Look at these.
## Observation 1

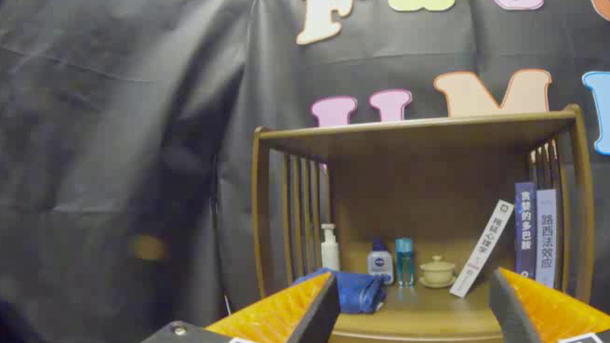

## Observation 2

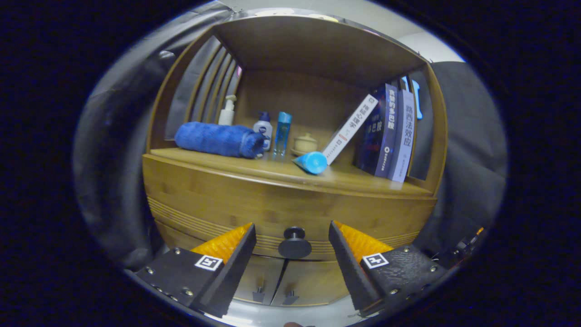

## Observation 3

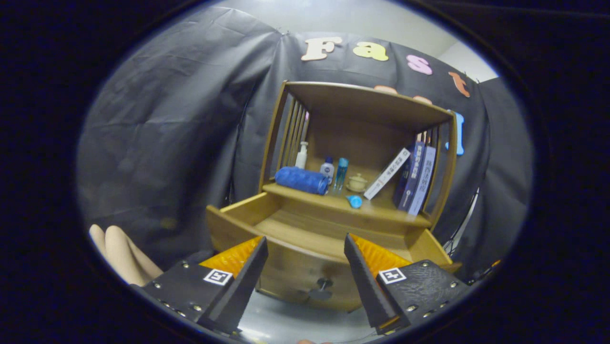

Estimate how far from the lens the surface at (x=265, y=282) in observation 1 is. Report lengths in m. 0.506 m
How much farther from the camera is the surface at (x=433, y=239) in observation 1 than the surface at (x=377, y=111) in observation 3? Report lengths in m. 0.214 m
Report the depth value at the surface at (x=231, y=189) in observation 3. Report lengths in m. 0.790 m
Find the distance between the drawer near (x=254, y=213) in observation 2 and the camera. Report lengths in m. 0.166 m
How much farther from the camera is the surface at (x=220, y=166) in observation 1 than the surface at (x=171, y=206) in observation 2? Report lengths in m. 0.796 m
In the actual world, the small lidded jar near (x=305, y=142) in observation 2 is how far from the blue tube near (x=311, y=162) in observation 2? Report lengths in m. 0.220 m
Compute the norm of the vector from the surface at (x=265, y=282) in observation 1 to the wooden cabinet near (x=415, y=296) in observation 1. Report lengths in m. 0.315 m
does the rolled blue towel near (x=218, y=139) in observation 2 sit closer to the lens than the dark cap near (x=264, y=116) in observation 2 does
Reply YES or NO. YES
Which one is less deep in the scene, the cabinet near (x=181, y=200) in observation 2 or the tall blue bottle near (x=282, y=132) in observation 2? the cabinet
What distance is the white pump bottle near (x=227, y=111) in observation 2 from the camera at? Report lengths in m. 0.389 m
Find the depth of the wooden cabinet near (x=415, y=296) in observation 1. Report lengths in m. 0.569 m
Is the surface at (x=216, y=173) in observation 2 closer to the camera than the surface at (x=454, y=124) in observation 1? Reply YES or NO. YES
